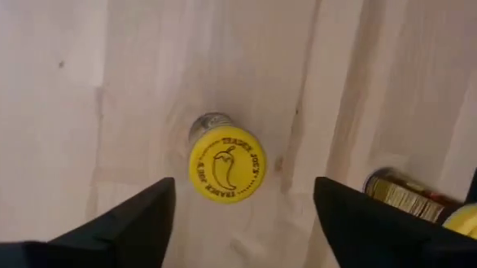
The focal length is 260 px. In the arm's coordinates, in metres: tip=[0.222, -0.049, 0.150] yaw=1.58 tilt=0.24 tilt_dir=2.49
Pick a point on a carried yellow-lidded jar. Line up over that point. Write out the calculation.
Carried yellow-lidded jar: pixel (228, 155)
Going straight down, the gripper lands at: (224, 166)
Offset right in the image ≈ 0.002 m
Offset up in the image ≈ 0.007 m
Image right, in the arm's axes = (cos(yaw), sin(yaw)) = (cos(1.58), sin(1.58)) = (-0.009, 1.000)
Image up, in the arm's axes = (-sin(yaw), cos(yaw)) = (-1.000, -0.009)
Move = offset right × image right + offset up × image up = 0.002 × (-0.009, 1.000) + 0.007 × (-1.000, -0.009) = (-0.007, 0.002) m
New position = tip + move = (0.222, -0.049) + (-0.007, 0.002) = (0.215, -0.047) m
Length of the move = √((-0.007)² + 0.002²) = 0.007 m
Lined up already (within 0.02 m)? 0.007 < 0.02, so yes
